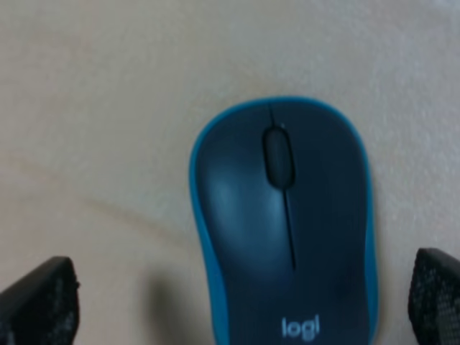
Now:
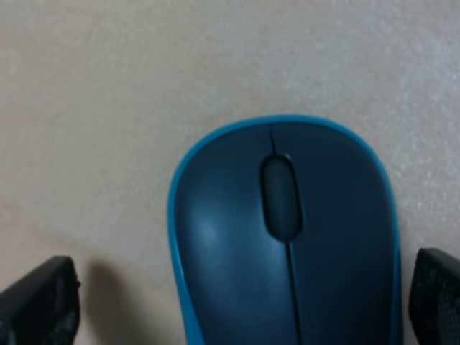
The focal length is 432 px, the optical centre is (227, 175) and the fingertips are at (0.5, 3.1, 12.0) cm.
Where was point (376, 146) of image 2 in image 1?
[355, 121]
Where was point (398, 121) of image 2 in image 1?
[372, 101]
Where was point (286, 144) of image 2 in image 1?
[282, 117]
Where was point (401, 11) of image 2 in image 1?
[372, 12]
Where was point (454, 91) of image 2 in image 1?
[417, 76]
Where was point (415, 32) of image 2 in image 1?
[384, 29]
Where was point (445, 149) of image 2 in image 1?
[411, 123]
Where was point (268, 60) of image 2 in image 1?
[267, 54]
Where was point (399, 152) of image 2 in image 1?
[373, 126]
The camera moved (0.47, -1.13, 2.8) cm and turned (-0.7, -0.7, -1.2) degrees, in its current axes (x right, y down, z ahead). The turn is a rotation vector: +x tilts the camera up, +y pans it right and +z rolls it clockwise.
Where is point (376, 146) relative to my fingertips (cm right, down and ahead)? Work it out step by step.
Match in image 1: (355, 121)
Lens distortion: small
Without the rotation = (355, 121) rotated by (0.7, 0.7, 1.2) degrees = (362, 118)
Shift in y = 118 - 146 = -28 px
Pixels from centre = 118 - 175 = -57 px
Depth = (focal length × move down - pixels from centre × move ahead) / shift = (432 × (-1.13) - (-57) × 2.8) / (-28) = (-488.16 - (-159.6)) / (-28) = -328.56 / (-28) = 11.7 cm
Right of the camera = (x - centre x) × depth / focal length = (376 - 227) × 11.7 / 432 = 4.0 cm
Down from the camera = (y - centre y) × depth / focal length = (146 - 175) × 11.7 / 432 = -0.8 cm
From the fingertips = (right, down, depth) - fingertips = (4.0, -0.8, 11.7) - (0.5, 3.1, 12.0) = (3.5, -3.9, -0.3) cm
Would closing now pinch that exact spot? no
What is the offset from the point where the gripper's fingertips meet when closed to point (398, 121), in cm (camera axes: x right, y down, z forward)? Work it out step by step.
Match in image 1: (372, 101)
Lens distortion: small
Without the rotation = (372, 101) rotated by (0.7, 0.7, 1.2) degrees = (380, 98)
Shift in y = 98 - 121 = -23 px
Pixels from centre = 98 - 175 = -77 px
Depth = (focal length × move down - pixels from centre × move ahead) / shift = (432 × (-1.13) - (-77) × 2.8) / (-23) = (-488.16 - (-215.6)) / (-23) = -272.56 / (-23) = 11.9 cm
Right of the camera = (x - centre x) × depth / focal length = (398 - 227) × 11.9 / 432 = 4.7 cm
Down from the camera = (y - centre y) × depth / focal length = (121 - 175) × 11.9 / 432 = -1.5 cm
From the fingertips = (right, down, depth) - fingertips = (4.7, -1.5, 11.9) - (0.5, 3.1, 12.0) = (4.2, -4.6, -0.1) cm
Would closing now pinch that exact spot? no
